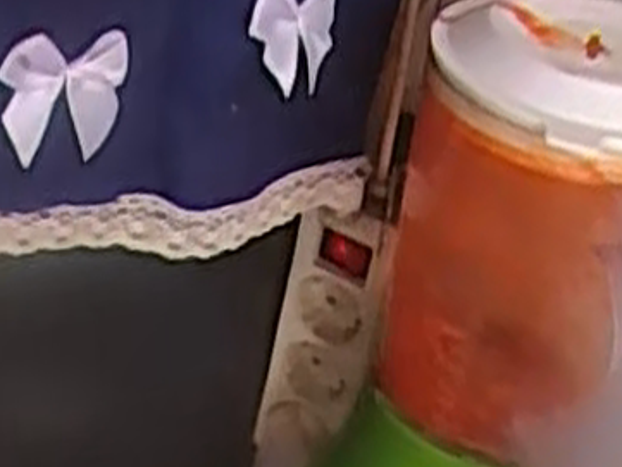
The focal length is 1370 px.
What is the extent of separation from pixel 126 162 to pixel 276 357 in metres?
0.25

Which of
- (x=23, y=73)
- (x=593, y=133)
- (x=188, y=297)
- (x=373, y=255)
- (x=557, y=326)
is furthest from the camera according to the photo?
(x=188, y=297)

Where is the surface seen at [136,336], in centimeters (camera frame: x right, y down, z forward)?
(-9.6, 5.7, 75.3)

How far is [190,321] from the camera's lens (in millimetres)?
756

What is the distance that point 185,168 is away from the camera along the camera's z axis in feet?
1.82

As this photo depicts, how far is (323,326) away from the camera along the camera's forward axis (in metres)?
0.72

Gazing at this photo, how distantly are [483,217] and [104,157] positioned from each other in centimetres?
15.5

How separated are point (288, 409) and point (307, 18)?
30.7 cm

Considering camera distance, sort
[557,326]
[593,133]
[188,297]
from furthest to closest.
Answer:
[188,297] → [557,326] → [593,133]

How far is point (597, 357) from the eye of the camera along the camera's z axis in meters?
0.56

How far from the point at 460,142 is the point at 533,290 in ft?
0.23

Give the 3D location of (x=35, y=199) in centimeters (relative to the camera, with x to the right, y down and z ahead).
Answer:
(-10.5, -1.3, 51.6)

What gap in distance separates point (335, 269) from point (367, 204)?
0.152 feet

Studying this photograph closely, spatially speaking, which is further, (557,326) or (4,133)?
(557,326)

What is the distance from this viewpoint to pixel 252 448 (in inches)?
31.06

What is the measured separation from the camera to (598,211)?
20.52 inches

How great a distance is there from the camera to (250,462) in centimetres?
81.3

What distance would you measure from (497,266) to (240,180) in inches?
4.53

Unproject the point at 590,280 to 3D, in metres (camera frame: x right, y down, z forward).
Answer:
(0.110, 0.018, 0.548)

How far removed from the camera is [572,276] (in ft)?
1.80

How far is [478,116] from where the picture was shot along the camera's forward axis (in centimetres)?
51.1

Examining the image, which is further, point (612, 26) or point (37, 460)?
point (37, 460)

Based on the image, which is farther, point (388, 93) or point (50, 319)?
point (50, 319)
